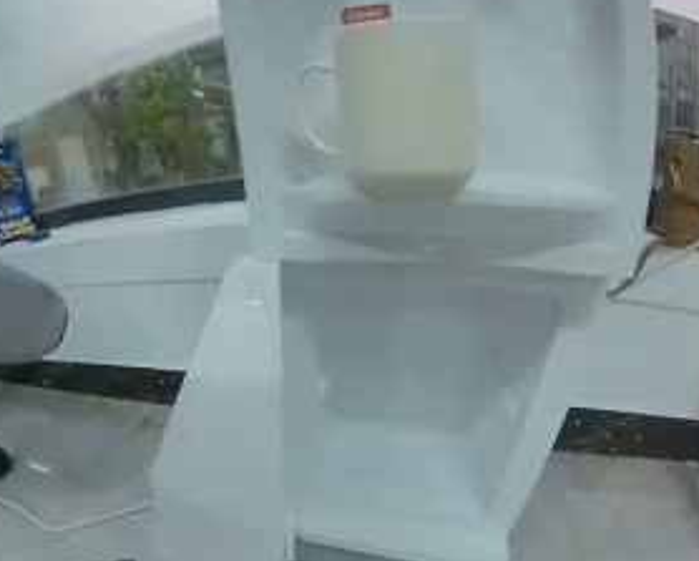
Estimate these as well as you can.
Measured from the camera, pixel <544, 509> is 53.9 centimeters away.
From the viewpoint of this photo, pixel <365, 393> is 53.2 centimeters away.
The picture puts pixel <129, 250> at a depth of 62.0 centimeters.
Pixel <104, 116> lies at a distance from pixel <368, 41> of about 102.6 centimeters.
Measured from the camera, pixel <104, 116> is 90.9 centimeters away.
